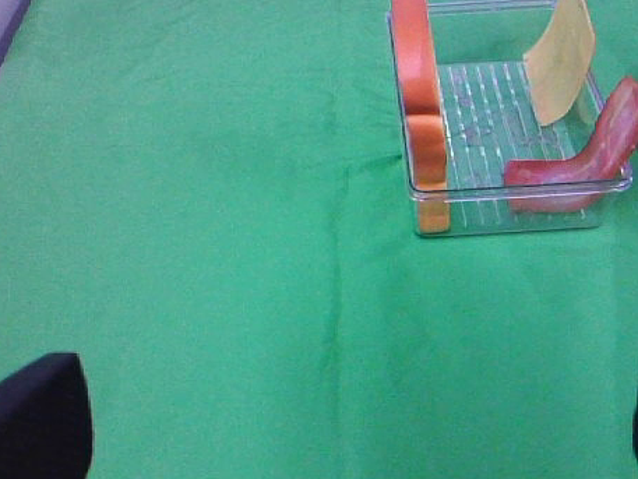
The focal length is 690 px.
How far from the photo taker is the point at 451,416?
0.368 m

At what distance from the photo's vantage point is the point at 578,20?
1.476ft

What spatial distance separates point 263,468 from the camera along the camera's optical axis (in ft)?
1.186

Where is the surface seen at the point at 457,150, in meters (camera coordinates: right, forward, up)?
(0.099, 0.486, 0.064)

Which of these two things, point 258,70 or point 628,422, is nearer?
point 628,422

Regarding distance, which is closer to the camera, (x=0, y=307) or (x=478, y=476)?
(x=478, y=476)

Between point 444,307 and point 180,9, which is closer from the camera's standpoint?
point 444,307

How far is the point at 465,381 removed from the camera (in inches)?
14.95

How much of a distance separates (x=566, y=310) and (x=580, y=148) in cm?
13.4

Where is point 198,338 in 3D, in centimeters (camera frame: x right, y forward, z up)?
(-7.0, 41.1, -5.8)

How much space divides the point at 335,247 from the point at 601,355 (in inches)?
6.70

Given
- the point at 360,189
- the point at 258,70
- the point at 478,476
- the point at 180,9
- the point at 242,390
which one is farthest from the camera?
the point at 180,9

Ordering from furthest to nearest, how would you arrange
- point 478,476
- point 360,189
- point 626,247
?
point 360,189 > point 626,247 > point 478,476

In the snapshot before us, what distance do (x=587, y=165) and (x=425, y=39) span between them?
14.3cm

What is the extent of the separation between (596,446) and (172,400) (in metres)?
0.226

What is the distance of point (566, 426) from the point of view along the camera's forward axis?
0.360 meters

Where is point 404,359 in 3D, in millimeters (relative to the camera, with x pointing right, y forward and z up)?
(48, 391, -68)

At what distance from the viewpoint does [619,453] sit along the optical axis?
1.146 ft

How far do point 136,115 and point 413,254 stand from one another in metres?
0.247

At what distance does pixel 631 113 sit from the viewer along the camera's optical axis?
38.9 cm

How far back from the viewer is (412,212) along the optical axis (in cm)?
42.2

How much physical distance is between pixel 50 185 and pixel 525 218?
1.067 feet

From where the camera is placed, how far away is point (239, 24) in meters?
0.596
